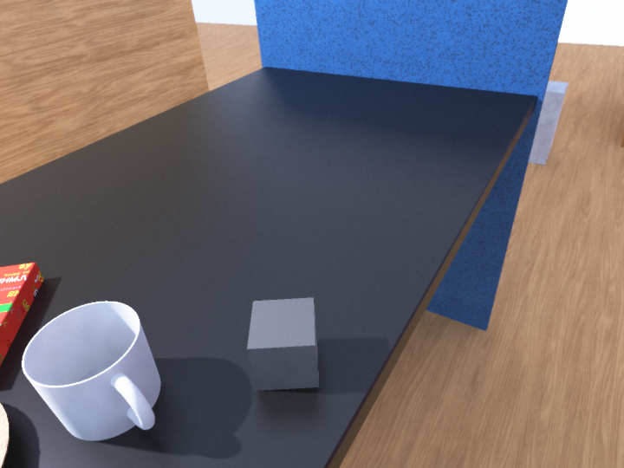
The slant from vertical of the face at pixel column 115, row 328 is 2°.
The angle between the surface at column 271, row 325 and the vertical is 90°.
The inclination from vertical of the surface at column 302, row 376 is 0°.
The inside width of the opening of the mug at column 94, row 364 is 7.8 centimeters.
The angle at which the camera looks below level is 35°.
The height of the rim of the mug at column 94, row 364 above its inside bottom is 6.5 centimeters.
